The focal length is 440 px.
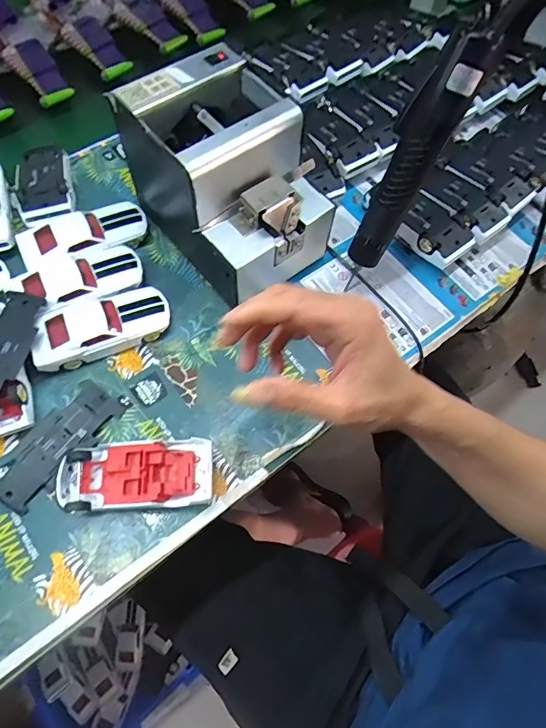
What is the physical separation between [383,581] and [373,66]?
671mm

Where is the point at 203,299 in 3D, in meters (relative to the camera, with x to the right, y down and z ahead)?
(-0.074, -0.070, 0.475)

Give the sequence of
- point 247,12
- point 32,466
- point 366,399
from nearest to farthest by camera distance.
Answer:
point 366,399 < point 32,466 < point 247,12

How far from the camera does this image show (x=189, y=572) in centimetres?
54.7

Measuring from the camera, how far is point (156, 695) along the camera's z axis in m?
0.900

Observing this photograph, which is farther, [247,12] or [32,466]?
[247,12]

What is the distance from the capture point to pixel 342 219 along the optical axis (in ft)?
1.730

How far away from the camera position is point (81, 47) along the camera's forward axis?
60.1 cm

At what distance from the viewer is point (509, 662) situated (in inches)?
13.19

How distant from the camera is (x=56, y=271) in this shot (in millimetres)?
437

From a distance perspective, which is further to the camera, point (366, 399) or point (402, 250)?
point (402, 250)

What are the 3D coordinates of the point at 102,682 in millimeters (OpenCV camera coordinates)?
(-340, 636, 886)

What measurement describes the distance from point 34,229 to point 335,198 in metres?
0.337

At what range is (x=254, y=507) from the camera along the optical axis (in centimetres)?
108.5

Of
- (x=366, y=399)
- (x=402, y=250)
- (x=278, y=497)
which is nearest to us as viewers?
(x=366, y=399)

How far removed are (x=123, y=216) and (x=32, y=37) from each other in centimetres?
37.2

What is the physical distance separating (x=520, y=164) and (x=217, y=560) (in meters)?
0.615

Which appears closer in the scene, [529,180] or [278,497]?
[529,180]

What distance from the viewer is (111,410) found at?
412 millimetres

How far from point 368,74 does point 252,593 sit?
70.4cm

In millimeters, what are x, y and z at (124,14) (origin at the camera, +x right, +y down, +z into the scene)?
(-213, -501, 635)

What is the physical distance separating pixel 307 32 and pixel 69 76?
0.357 metres

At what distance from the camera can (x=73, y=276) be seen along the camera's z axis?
437 mm
